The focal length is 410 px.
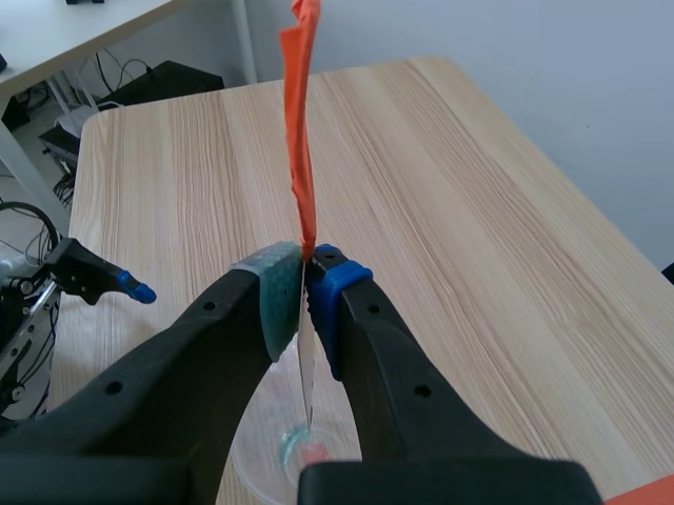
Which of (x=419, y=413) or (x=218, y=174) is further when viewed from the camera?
(x=218, y=174)

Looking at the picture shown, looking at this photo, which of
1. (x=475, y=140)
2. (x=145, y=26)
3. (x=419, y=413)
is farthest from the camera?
(x=145, y=26)

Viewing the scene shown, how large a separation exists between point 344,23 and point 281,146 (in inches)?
21.39

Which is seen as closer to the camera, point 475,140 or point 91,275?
point 91,275

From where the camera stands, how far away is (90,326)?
39.6 cm

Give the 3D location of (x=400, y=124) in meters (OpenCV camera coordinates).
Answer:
(0.083, -0.183, 0.597)

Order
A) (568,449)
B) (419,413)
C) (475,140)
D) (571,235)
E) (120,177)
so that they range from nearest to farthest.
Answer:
1. (419,413)
2. (568,449)
3. (571,235)
4. (120,177)
5. (475,140)

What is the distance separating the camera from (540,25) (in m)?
0.68

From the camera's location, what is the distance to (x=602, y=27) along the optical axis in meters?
0.61

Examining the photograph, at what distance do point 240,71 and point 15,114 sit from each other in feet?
5.03

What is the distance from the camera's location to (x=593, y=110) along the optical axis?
0.69 meters

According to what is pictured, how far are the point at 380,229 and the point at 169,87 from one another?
3.309 ft

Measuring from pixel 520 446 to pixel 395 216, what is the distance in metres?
0.27

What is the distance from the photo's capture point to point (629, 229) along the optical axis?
0.76m

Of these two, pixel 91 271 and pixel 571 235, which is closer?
pixel 91 271

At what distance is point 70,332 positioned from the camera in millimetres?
392

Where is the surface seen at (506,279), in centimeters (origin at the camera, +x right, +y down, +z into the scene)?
(16.9, 3.0, 42.7)

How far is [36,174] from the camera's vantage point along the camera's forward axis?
0.84 m

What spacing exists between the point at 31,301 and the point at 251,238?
0.21 m

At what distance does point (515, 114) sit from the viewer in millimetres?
803

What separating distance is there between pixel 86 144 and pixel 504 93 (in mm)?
728

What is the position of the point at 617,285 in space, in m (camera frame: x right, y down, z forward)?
(0.283, 0.036, 0.421)

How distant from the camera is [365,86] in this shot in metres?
0.66
